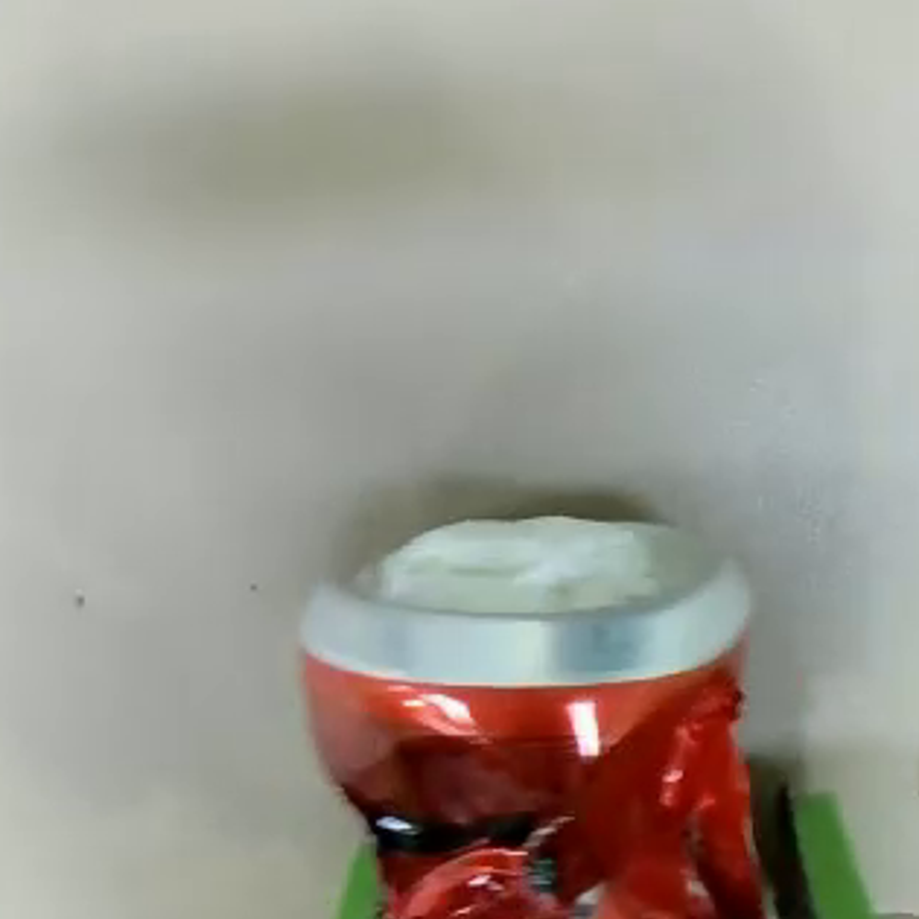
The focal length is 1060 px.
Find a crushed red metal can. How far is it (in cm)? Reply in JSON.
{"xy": [552, 797], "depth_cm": 11.5}
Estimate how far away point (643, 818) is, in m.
0.118
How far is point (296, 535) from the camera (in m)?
0.142
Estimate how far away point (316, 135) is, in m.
0.129
